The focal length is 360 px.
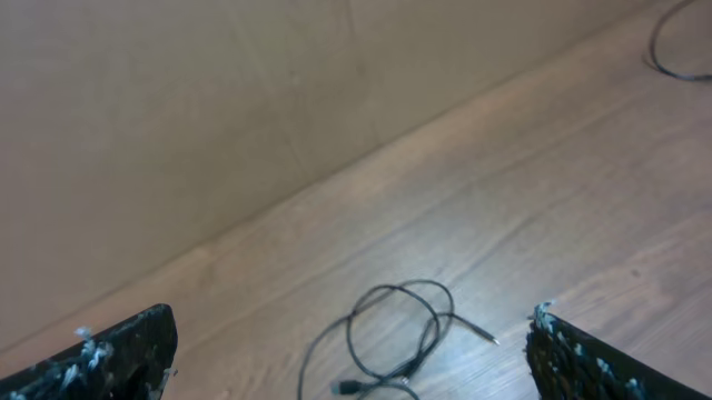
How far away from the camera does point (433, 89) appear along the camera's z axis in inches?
25.19

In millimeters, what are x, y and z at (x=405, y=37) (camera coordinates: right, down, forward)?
(71, -240, 529)

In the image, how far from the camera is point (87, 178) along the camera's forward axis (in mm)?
466

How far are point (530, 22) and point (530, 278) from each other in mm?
438

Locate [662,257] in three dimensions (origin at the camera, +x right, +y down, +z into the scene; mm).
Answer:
(427, 79, 501)

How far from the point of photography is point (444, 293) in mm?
535

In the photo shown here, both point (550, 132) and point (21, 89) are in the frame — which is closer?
point (21, 89)

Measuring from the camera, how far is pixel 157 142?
0.474m

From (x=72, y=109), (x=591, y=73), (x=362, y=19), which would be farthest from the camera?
(x=591, y=73)

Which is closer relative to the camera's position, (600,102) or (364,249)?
(364,249)

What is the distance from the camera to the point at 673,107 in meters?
0.613

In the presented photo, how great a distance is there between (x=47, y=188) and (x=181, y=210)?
0.171 m

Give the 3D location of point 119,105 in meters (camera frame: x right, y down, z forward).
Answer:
(-0.277, -0.112, 0.417)

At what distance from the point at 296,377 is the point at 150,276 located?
33.7 cm

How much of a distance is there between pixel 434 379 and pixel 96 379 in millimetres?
488

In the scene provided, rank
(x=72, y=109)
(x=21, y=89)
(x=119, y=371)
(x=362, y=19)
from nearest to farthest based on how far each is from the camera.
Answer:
(x=119, y=371) < (x=21, y=89) < (x=72, y=109) < (x=362, y=19)

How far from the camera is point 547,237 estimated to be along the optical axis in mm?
546

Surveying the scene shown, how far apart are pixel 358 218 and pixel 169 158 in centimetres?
30.5

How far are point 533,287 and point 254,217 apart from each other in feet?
1.568

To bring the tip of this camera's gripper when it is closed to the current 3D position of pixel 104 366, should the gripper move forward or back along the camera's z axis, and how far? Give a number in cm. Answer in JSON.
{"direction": "back", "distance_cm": 2.6}

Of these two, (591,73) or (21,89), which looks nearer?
(21,89)

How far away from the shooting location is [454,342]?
50.0 cm

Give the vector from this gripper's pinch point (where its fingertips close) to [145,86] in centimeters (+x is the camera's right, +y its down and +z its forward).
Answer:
(-24.4, -16.6, 31.9)

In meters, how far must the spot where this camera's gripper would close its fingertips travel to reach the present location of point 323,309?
0.485

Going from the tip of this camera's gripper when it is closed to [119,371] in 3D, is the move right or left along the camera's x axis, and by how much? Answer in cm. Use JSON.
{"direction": "left", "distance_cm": 4.8}

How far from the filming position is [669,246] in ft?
1.662

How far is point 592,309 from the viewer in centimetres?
48.6
